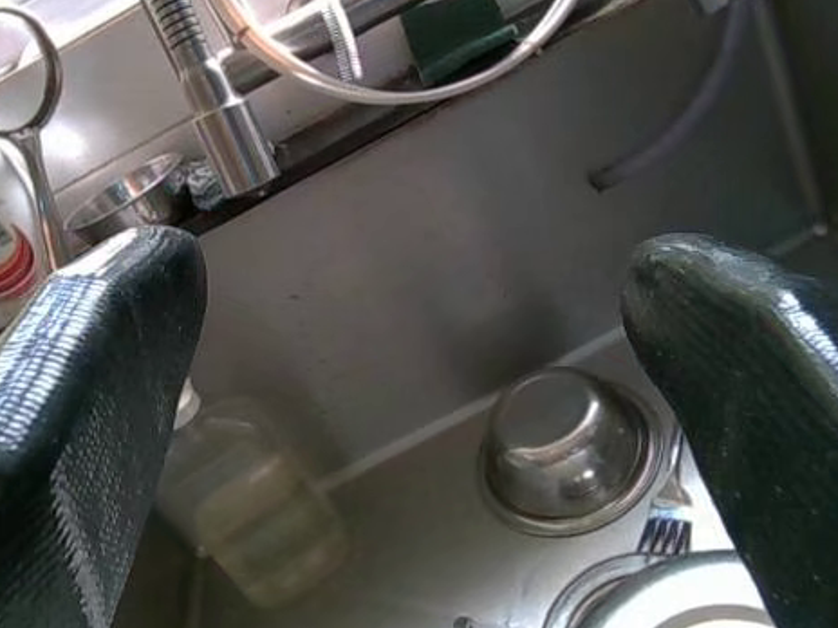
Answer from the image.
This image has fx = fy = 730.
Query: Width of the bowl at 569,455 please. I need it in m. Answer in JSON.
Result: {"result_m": 0.109}
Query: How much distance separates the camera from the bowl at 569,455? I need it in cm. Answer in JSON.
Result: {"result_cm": 43.5}
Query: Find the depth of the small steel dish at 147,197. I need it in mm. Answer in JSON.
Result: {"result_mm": 448}
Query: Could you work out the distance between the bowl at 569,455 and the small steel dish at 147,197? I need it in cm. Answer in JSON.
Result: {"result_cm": 30.0}
